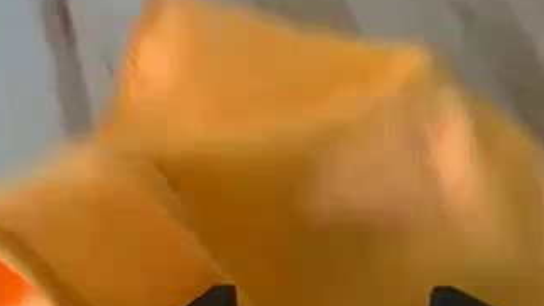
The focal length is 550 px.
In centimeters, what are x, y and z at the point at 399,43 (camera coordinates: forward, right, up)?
(17.9, 4.1, 3.5)

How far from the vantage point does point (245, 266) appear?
13.5 cm

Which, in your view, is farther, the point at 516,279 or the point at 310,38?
the point at 310,38

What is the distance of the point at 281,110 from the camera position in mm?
159

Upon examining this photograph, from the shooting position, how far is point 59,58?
19.8 centimetres

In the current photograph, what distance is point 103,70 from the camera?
193 millimetres

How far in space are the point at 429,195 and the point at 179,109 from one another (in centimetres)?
7.5

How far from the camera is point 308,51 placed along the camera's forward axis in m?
0.169

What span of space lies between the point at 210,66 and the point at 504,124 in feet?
0.282

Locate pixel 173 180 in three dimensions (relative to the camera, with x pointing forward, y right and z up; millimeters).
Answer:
(141, -25, -7)

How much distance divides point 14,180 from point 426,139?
0.422 feet

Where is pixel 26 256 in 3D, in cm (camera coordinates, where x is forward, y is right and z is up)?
(9.0, -4.1, -1.7)

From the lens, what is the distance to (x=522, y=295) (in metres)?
0.125

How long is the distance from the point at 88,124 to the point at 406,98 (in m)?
0.102

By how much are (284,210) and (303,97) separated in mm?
36

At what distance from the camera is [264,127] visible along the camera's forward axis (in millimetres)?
155

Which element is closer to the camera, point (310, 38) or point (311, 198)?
point (311, 198)

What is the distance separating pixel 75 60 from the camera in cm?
19.7

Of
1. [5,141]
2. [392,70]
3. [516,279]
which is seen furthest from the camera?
[5,141]

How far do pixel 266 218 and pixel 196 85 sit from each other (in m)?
0.051

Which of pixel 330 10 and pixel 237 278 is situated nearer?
pixel 237 278

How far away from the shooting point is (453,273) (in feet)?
0.431

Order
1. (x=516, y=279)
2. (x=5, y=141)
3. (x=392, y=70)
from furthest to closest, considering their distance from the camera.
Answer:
(x=5, y=141) > (x=392, y=70) > (x=516, y=279)
